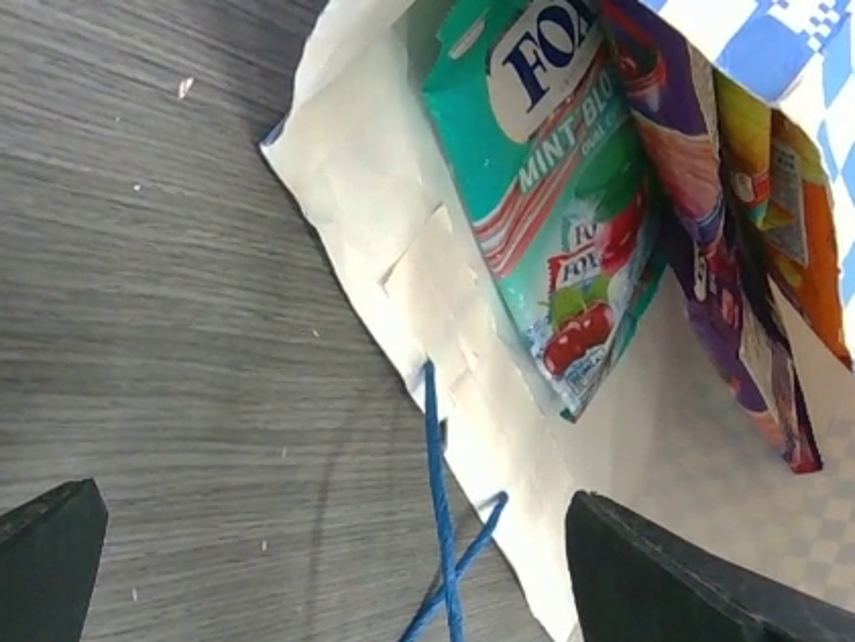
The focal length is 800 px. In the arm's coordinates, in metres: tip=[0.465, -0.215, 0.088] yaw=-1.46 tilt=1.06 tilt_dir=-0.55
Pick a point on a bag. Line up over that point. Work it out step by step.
Bag: at (841, 21)
Spot straight below the gripper: (129, 457)
Offset right in the picture ≈ 0.045 m
Offset up in the picture ≈ 0.082 m
Picture right, in the arm's axes = (cos(yaw), sin(yaw)) = (cos(-1.46), sin(-1.46)) = (0.111, -0.994)
Picture up, in the arm's axes = (-sin(yaw), cos(yaw)) = (0.994, 0.111)
Move = offset right × picture right + offset up × picture up = 0.045 × (0.111, -0.994) + 0.082 × (0.994, 0.111) = (0.087, -0.036) m
Goal = tip + move = (0.465, -0.215) + (0.087, -0.036) = (0.552, -0.251) m
Distance to move = √(0.087² + (-0.036)²) = 0.094 m
Lined up already (within 0.02 m)? 0.094 ≥ 0.02, so no
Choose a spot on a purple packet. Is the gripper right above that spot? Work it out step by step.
Purple packet: at (715, 263)
Spot straight below the gripper: (129, 457)
Offset right in the picture ≈ 0.222 m
Offset up in the picture ≈ 0.057 m
Picture right, in the arm's axes = (cos(yaw), sin(yaw)) = (cos(-1.46), sin(-1.46)) = (0.111, -0.994)
Picture up, in the arm's axes = (-sin(yaw), cos(yaw)) = (0.994, 0.111)
Move = offset right × picture right + offset up × picture up = 0.222 × (0.111, -0.994) + 0.057 × (0.994, 0.111) = (0.081, -0.214) m
Goal = tip + move = (0.465, -0.215) + (0.081, -0.214) = (0.546, -0.429) m
Distance to move = √(0.081² + (-0.214)²) = 0.229 m
Lined up (within 0.02 m)? 0.229 ≥ 0.02, so no
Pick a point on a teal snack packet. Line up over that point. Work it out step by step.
Teal snack packet: at (526, 102)
Spot straight below the gripper: (129, 457)
Offset right in the picture ≈ 0.130 m
Offset up in the picture ≈ 0.104 m
Picture right, in the arm's axes = (cos(yaw), sin(yaw)) = (cos(-1.46), sin(-1.46)) = (0.111, -0.994)
Picture up, in the arm's axes = (-sin(yaw), cos(yaw)) = (0.994, 0.111)
Move = offset right × picture right + offset up × picture up = 0.130 × (0.111, -0.994) + 0.104 × (0.994, 0.111) = (0.118, -0.118) m
Goal = tip + move = (0.465, -0.215) + (0.118, -0.118) = (0.583, -0.333) m
Distance to move = √(0.118² + (-0.118)²) = 0.167 m
Lined up already (within 0.02 m)? 0.167 ≥ 0.02, so no
